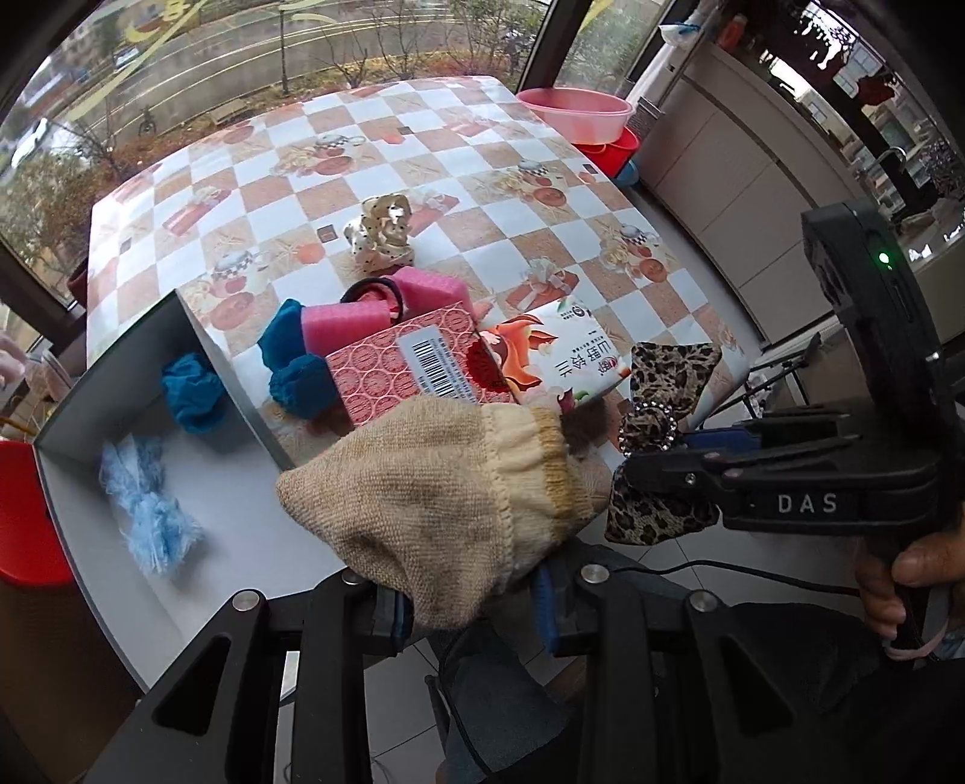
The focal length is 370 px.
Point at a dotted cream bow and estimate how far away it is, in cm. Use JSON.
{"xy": [386, 232], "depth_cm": 33.7}
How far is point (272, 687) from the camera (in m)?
0.052
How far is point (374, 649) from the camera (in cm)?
6.6
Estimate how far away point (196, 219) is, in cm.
32.3
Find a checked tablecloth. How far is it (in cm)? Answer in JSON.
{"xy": [482, 199], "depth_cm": 41.7}
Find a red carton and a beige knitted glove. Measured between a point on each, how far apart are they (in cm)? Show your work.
Red carton: at (417, 368), depth ≈ 17.4 cm
Beige knitted glove: at (435, 500), depth ≈ 7.6 cm
Offset across the image ≈ 4.4 cm
Depth offset = 17.4 - 7.6 = 9.8 cm
Straight-line distance = √(offset across the image² + depth offset²) = √(4.4² + 9.8²) = 10.7 cm
